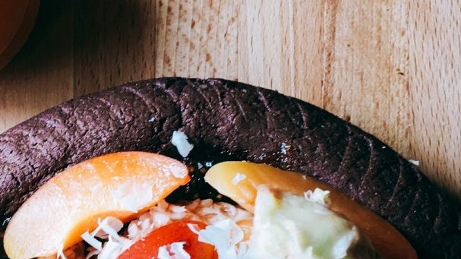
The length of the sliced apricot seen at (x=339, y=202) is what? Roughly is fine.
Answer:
About 2 in, I think.
